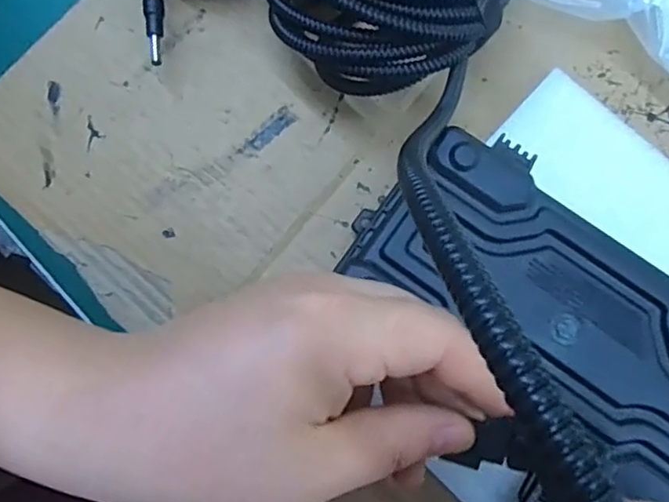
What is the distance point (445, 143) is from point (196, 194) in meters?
0.151

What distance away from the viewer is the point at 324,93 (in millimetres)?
332

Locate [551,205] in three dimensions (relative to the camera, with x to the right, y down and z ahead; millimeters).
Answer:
(85, -18, 233)

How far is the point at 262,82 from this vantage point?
33.2 centimetres

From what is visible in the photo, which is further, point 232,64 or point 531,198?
point 232,64

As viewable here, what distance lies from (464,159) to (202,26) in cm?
18.9

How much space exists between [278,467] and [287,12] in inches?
8.58

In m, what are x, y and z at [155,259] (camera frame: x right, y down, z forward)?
(-0.096, 0.004, 0.321)

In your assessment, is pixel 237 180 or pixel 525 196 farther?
pixel 237 180

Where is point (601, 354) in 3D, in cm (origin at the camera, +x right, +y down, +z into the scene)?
(9.9, 3.8, 22.5)

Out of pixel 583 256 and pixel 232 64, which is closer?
pixel 583 256

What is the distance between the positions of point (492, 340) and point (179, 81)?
224 millimetres

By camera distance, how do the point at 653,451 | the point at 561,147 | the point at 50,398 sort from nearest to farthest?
the point at 50,398 → the point at 653,451 → the point at 561,147

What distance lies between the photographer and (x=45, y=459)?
169mm

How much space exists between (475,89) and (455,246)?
136mm

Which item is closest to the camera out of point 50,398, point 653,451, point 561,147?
point 50,398

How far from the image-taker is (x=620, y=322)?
226 millimetres

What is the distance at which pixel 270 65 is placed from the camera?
333 mm

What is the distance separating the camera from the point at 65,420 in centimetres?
17.1

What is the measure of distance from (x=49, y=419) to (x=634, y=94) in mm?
322

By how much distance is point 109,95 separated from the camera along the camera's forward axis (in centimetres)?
33.1

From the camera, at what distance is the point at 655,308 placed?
226 millimetres

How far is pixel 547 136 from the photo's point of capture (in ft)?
1.022
